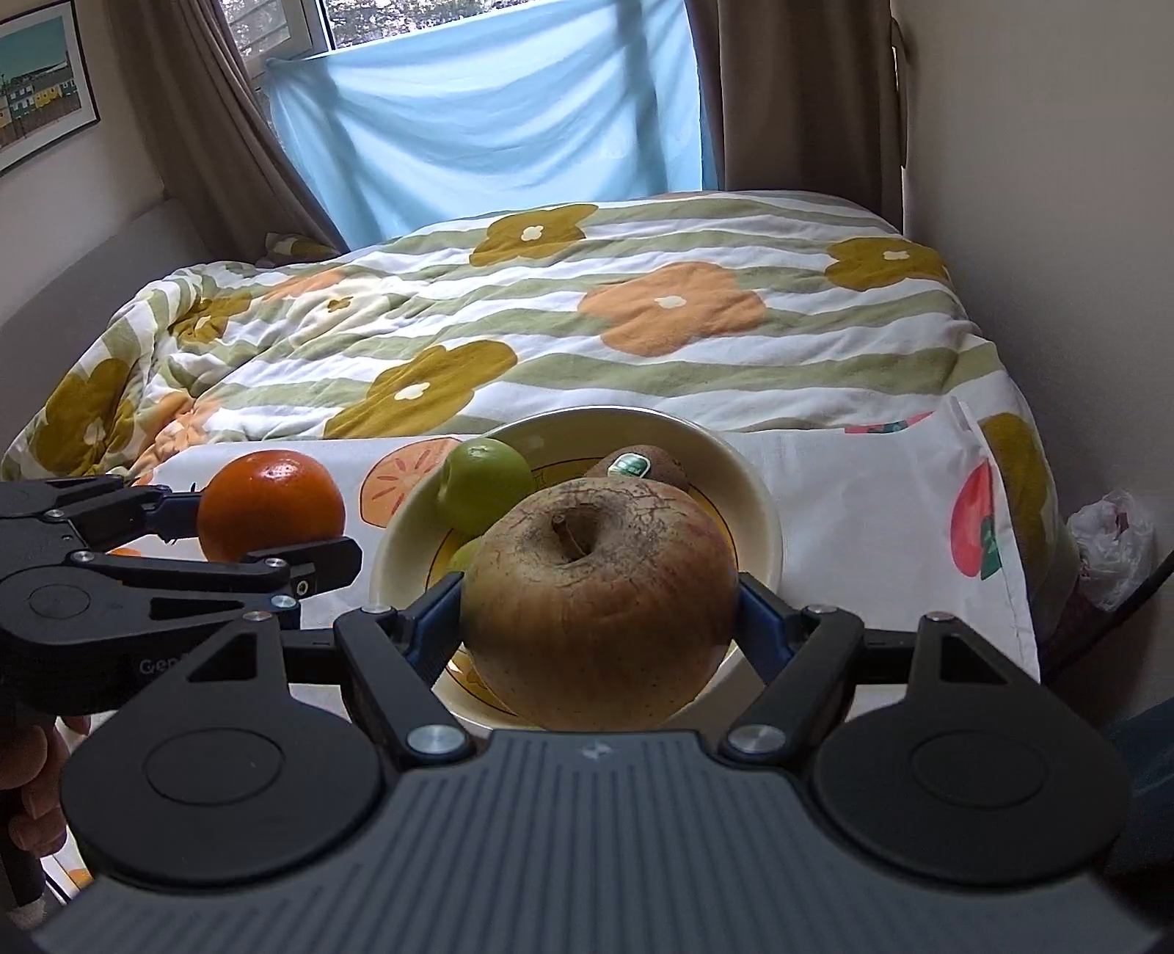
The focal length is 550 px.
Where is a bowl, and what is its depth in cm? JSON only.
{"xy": [560, 445], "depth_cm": 32.8}
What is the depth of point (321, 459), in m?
0.396
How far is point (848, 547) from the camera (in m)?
0.260
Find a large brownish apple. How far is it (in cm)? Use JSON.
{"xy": [601, 594], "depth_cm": 10.3}
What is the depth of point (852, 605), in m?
0.236
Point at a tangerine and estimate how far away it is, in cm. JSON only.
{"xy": [271, 498], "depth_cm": 16.5}
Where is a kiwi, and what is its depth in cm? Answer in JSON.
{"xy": [654, 455], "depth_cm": 27.3}
